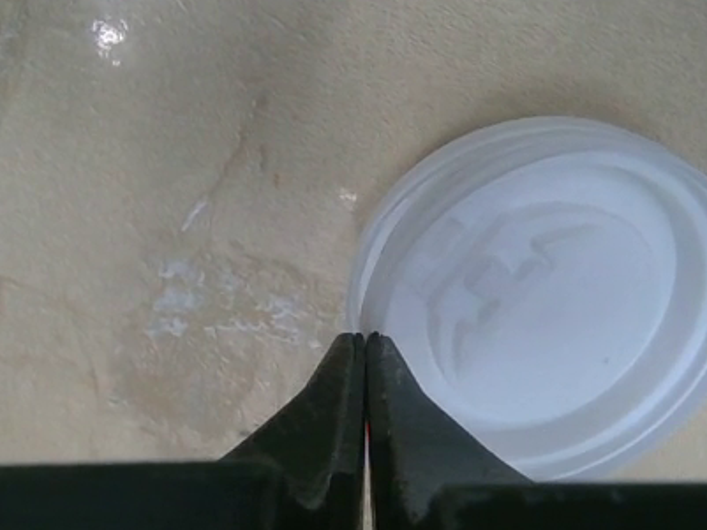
How much distance separates the camera from point x=402, y=261? Reply in plain English. Answer: Its depth is about 6.8 inches.
What is the depth value of point x=150, y=4? Reply in plain English. Answer: It's 6.3 inches away.
Determine whether point x=6, y=368 or point x=545, y=97 is closer to the camera. Reply in plain English. Answer: The closer one is point x=545, y=97.
Depth check: which is nearer the camera, point x=150, y=252 or point x=256, y=25? Reply in plain English. Answer: The nearer one is point x=256, y=25.
In this picture, how far from the camera is point x=584, y=184? Reply in plain English. Answer: It's 6.5 inches away.
